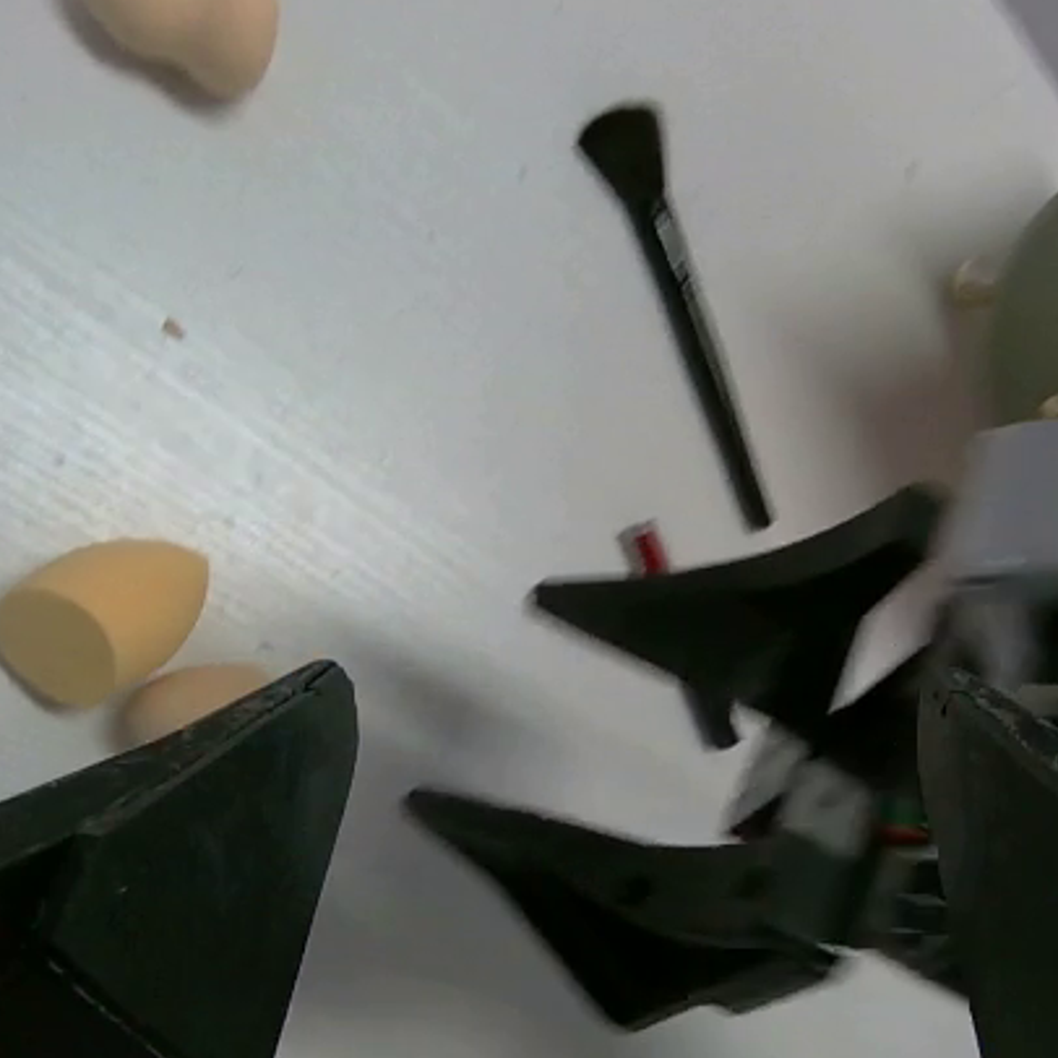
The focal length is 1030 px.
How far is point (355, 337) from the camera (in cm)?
35.7
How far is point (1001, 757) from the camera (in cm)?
11.0
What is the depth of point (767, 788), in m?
0.259
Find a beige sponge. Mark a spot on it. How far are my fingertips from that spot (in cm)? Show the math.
Where the fingertips would meet: at (631, 688), depth: about 14.9 cm
Beige sponge: at (105, 613), depth: about 26.8 cm
Ahead = object depth - fingertip depth = 26.8 - 14.9 = 11.9 cm
Right of the fingertips: about -14.3 cm
Down from the fingertips: about -0.6 cm
Straight-line distance = sqrt(ahead^2 + right^2 + down^2) = sqrt(11.9^2 + (-14.3)^2 + (-0.6)^2) = 18.6 cm
